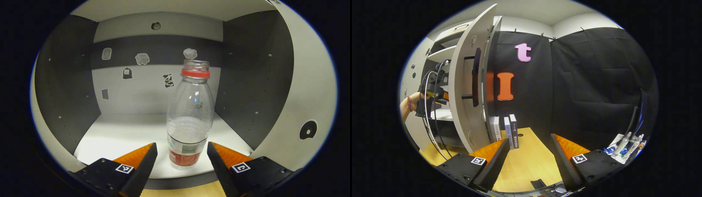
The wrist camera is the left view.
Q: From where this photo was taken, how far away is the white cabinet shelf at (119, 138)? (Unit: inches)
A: 10 in.
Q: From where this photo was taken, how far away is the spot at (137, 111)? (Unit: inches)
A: 15 in.
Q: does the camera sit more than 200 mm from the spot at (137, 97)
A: Yes.
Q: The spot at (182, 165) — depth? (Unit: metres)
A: 0.15 m.
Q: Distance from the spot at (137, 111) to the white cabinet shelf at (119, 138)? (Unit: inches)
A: 6 in.
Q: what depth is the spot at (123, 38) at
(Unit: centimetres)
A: 26 cm.
